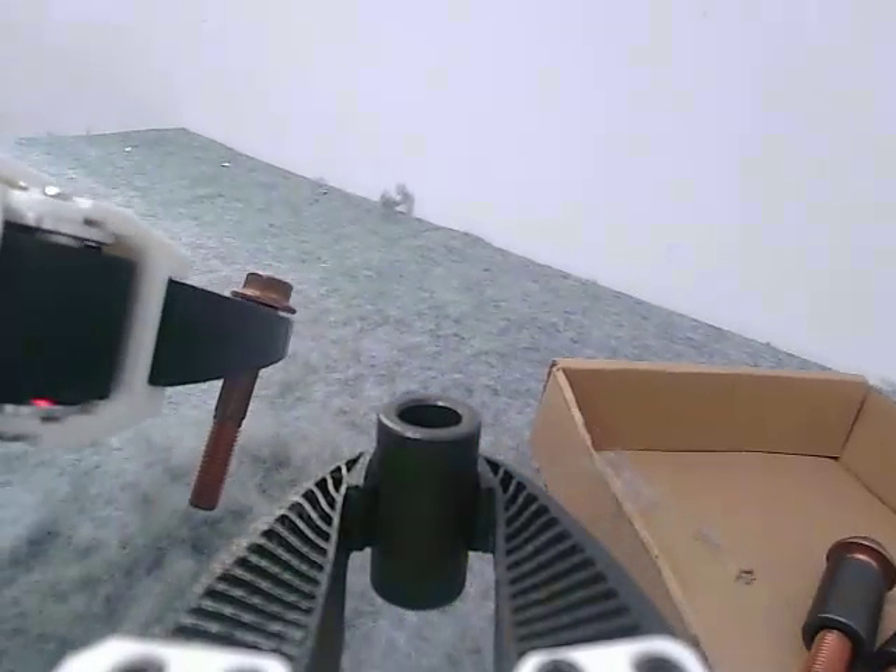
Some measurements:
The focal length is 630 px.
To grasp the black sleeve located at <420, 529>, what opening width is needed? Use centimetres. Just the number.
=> 2.0
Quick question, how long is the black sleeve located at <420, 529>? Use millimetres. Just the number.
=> 39
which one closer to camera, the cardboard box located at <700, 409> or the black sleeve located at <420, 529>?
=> black sleeve
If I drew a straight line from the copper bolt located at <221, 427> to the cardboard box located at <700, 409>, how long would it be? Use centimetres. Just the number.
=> 18.0
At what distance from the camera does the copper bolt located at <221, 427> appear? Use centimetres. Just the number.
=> 17.6
